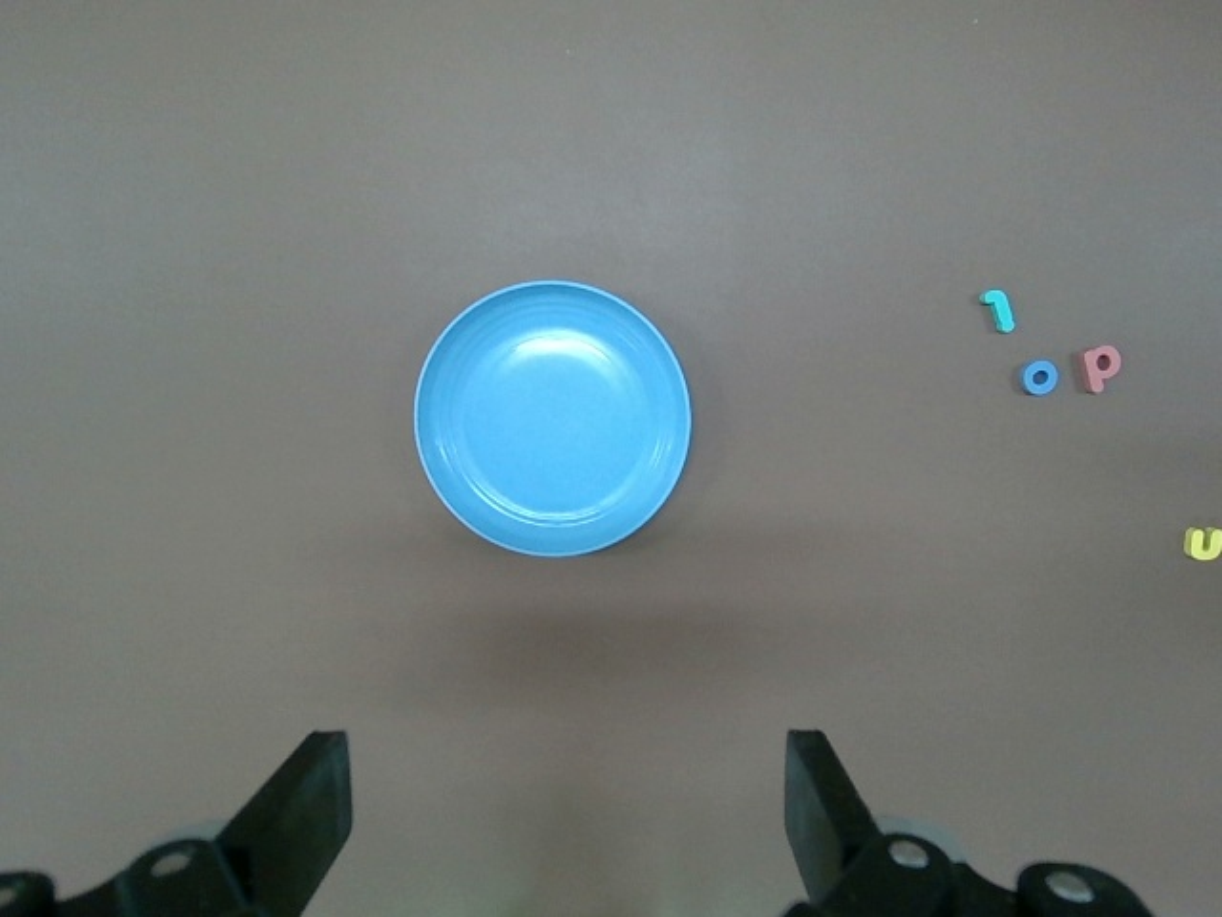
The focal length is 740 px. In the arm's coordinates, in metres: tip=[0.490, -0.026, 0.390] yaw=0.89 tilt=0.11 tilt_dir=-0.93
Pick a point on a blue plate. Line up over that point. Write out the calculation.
Blue plate: pixel (554, 409)
Spot straight below the gripper: (617, 450)
Gap right in the picture ≈ -0.045 m
Gap up in the picture ≈ 0.030 m
Picture right, in the arm's axes = (cos(yaw), sin(yaw)) = (cos(0.89), sin(0.89)) = (0.629, 0.777)
Picture up, in the arm's axes = (-sin(yaw), cos(yaw)) = (-0.777, 0.629)
Move = gap right × picture right + gap up × picture up = -0.045 × (0.629, 0.777) + 0.030 × (-0.777, 0.629) = (-0.052, -0.016) m
New position = tip + move = (0.490, -0.026) + (-0.052, -0.016) = (0.438, -0.042) m
Length of the move = √((-0.052)² + (-0.016)²) = 0.054 m
Lined up before moving (within 0.02 m)? 0.054 ≥ 0.02, so no
